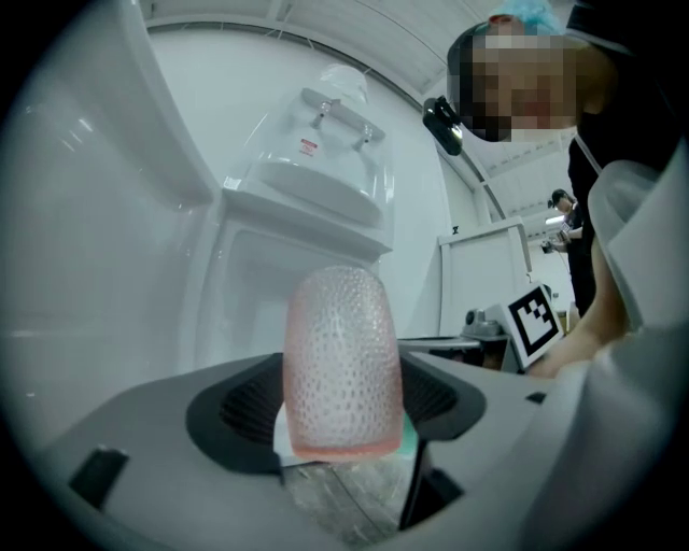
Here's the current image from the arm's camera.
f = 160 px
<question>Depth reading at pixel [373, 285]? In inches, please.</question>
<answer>3.7 inches</answer>
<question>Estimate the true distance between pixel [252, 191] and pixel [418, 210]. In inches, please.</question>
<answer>37.9 inches</answer>
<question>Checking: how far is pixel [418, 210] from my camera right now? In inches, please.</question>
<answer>35.3 inches</answer>
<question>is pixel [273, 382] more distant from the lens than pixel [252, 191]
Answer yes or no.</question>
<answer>No</answer>
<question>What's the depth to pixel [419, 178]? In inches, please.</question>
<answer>39.1 inches</answer>
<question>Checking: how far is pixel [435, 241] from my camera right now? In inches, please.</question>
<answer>37.2 inches</answer>
